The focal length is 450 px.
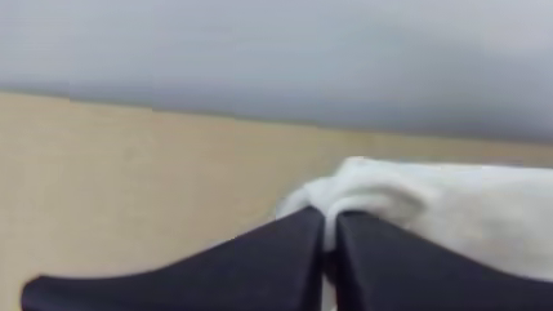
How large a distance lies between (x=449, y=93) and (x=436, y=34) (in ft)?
0.43

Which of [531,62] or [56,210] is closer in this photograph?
[56,210]

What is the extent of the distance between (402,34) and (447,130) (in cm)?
25.8

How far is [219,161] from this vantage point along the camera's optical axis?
519mm

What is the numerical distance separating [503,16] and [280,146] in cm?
31.6

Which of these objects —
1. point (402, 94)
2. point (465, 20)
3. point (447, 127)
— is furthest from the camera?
point (447, 127)

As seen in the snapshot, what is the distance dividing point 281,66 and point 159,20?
6.16 inches

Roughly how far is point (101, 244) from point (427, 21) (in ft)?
1.42

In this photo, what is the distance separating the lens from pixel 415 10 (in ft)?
1.48

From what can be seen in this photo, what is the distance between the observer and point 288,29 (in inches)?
18.40

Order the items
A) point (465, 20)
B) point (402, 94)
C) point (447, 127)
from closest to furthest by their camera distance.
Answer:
point (465, 20) → point (402, 94) → point (447, 127)

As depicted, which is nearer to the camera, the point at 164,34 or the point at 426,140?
the point at 164,34

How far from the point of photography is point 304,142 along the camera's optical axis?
1.833ft

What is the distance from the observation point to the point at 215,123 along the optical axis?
1.786 ft

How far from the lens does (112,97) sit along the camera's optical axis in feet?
1.77

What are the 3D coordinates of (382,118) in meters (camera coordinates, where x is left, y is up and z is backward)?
(-0.153, 0.053, -0.631)

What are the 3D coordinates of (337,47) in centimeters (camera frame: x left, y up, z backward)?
(-6.9, 12.4, -49.5)

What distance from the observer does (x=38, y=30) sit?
1.417ft

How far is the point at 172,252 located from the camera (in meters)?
0.45

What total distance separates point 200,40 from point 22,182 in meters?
0.26

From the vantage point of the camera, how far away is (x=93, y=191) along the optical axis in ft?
1.53

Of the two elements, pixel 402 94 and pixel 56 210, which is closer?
pixel 56 210

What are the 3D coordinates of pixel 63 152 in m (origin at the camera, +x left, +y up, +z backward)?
(0.248, -0.003, -0.478)
